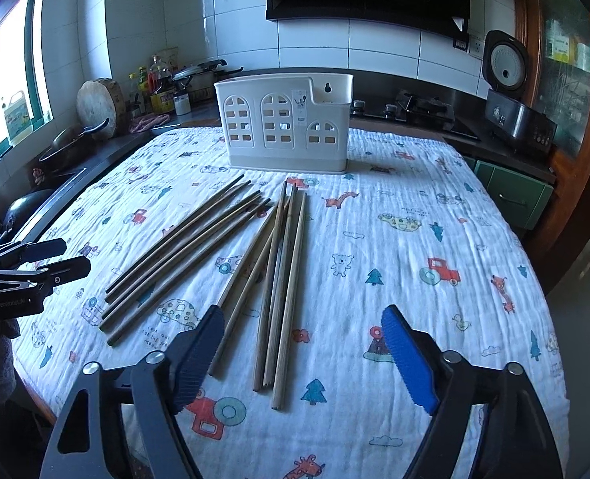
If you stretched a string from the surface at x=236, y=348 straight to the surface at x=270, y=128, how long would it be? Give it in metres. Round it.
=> 0.28 metres
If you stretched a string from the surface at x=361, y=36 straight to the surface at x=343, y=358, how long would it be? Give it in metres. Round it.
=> 1.21 metres
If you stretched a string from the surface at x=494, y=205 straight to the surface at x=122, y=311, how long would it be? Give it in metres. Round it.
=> 0.51 metres
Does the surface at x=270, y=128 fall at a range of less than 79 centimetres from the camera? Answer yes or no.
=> yes
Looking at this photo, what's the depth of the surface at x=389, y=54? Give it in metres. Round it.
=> 0.82 metres
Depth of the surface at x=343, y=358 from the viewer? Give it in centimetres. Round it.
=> 16 centimetres
